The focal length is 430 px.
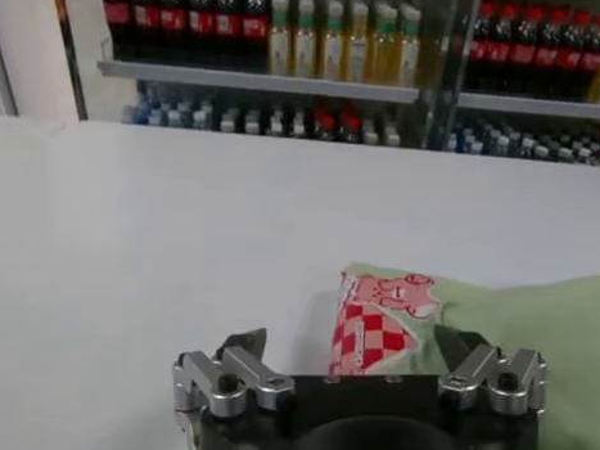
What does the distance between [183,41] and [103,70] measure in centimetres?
23.7

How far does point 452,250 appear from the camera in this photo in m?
0.372

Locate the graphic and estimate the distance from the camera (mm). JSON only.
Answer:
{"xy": [382, 328], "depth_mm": 274}

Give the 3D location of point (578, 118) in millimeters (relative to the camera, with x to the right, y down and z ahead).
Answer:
(1000, -380, 1452)

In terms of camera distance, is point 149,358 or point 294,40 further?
point 294,40

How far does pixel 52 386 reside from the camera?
234mm

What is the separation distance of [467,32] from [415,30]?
0.519ft

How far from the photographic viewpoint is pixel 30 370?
0.793 ft

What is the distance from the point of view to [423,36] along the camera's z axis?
3.837 ft

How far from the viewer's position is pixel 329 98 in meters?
1.406

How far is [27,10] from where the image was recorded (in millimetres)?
1695

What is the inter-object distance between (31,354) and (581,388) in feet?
1.069

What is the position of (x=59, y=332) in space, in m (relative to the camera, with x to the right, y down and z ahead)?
(-0.147, 0.066, 0.267)

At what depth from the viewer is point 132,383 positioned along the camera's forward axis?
0.238m

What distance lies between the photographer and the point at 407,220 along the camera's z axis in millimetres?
412

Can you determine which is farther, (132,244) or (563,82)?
(563,82)

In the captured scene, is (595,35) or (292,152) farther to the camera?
(595,35)

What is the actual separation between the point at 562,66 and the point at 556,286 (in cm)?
113.1
